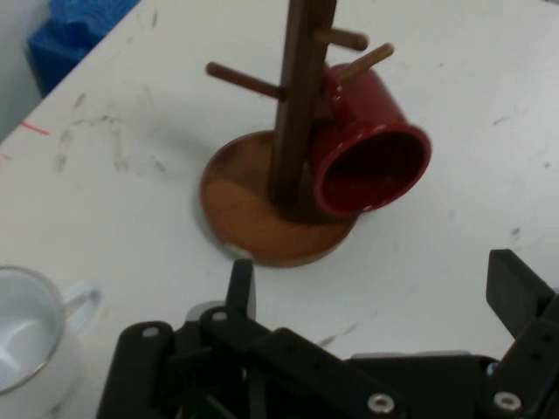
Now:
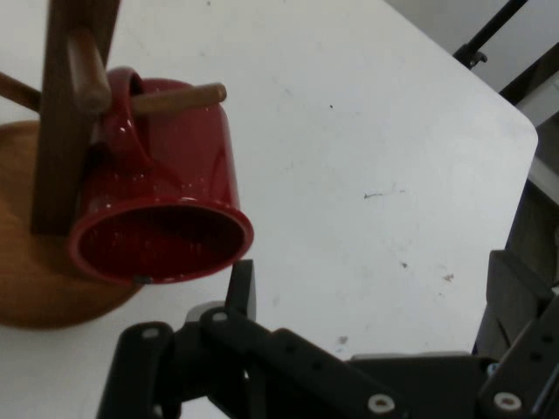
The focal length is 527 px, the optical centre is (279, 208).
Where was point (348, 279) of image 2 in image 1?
[503, 187]
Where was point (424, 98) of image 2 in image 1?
[514, 36]
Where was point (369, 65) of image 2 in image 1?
[457, 26]
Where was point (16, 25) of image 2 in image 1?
[201, 80]
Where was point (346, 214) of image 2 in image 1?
[483, 141]
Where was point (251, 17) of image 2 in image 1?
[352, 21]
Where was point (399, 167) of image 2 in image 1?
[513, 94]
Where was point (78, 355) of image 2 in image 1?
[329, 276]
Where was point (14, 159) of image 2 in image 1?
[242, 161]
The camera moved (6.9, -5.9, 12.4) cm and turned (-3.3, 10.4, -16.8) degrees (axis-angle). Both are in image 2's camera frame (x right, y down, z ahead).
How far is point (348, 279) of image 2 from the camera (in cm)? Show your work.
In image 1: (503, 187)
Lens distortion: small
With the camera's turn undone = (503, 187) rotated by (3.3, -10.4, 16.8) degrees = (399, 208)
Parallax in y = 208 - 279 = -71 px
Pixels from centre = 208 - 208 = 0 px
Depth = (focal length * move down - pixels from centre * move ahead) / parallax = (527 * (-5.9) - 0 * 12.4) / (-71) = (-3109.3 - 0) / (-71) = -3109.3 / (-71) = 43.8 cm
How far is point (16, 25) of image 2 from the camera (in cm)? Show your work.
In image 1: (201, 80)
Lens distortion: small
With the camera's turn undone = (201, 80) rotated by (3.3, -10.4, 16.8) degrees = (147, 10)
Parallax in x = 147 - 16 = 131 px
Pixels from centre = 147 - 279 = -132 px
Depth = (focal length * move right - pixels from centre * move ahead) / parallax = (527 * 6.9 - (-132) * 12.4) / 131 = (3636.3 - (-1636.8)) / 131 = 5273.1 / 131 = 40.3 cm
